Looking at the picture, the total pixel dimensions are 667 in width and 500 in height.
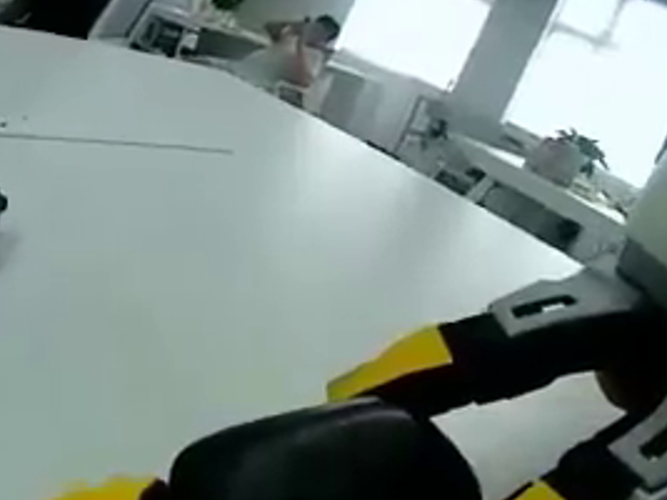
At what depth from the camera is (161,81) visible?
0.787 metres

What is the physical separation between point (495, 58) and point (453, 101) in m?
0.598

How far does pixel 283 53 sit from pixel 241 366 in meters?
3.476

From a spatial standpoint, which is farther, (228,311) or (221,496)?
(228,311)

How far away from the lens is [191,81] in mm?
881

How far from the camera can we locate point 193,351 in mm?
242

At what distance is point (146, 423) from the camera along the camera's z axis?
0.189 meters

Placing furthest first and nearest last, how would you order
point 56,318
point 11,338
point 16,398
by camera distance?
point 56,318, point 11,338, point 16,398

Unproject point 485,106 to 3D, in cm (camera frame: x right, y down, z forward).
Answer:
(143.1, -137.8, 474.7)

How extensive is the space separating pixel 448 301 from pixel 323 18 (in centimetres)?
348.6

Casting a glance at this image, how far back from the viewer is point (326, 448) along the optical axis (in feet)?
0.421

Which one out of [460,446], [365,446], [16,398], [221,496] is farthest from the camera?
[460,446]

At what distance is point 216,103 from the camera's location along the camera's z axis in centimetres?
79.2

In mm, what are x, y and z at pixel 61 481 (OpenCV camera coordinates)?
(-94, 76, 147)

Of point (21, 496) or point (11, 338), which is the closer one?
point (21, 496)

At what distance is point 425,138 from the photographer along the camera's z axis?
484.5cm

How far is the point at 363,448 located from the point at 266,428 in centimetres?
2.6

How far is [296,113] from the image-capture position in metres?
0.997

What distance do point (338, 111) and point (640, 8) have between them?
304.5cm

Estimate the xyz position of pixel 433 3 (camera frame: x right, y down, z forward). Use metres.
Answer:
(0.969, -2.556, 4.971)

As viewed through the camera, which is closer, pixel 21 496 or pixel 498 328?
pixel 21 496

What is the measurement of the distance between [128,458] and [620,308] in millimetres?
190

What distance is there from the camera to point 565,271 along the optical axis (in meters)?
0.677
